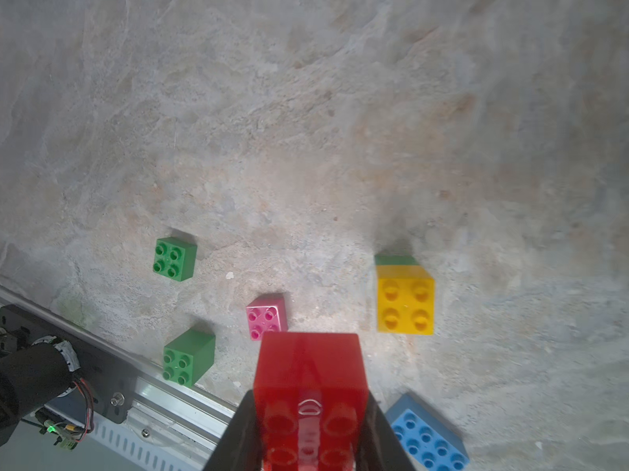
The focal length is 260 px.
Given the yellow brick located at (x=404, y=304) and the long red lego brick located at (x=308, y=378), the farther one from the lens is the yellow brick.
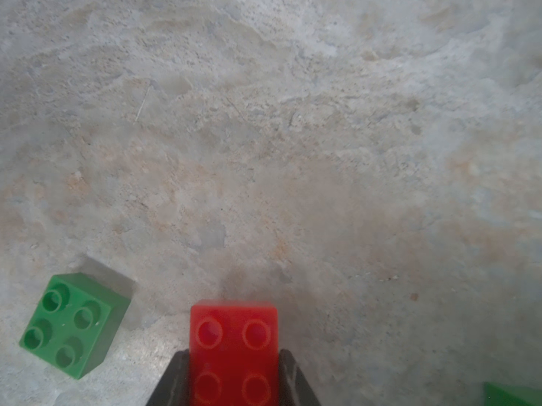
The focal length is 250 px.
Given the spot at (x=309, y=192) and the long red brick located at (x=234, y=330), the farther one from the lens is the spot at (x=309, y=192).
